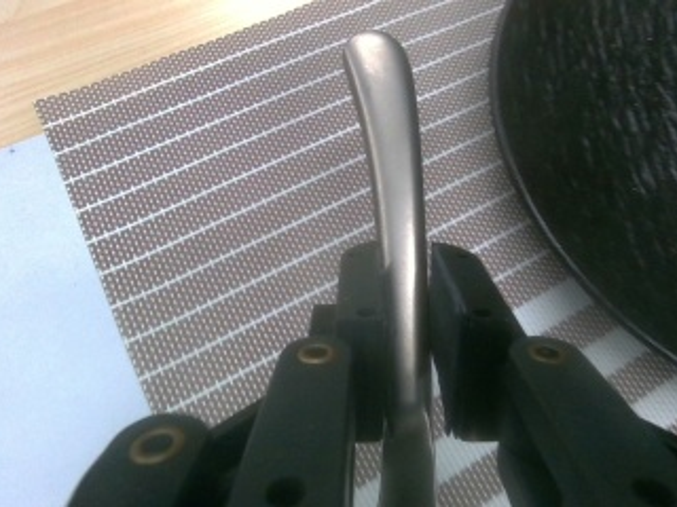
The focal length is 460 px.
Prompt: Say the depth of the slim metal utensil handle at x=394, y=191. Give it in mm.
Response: 98 mm

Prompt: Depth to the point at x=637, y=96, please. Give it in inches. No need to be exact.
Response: 7 in

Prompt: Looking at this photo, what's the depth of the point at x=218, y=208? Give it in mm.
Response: 165 mm

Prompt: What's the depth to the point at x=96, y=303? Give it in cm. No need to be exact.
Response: 15 cm

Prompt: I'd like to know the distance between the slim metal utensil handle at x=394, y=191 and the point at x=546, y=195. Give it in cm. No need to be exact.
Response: 7 cm

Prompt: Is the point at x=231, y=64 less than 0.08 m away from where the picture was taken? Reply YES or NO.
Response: NO

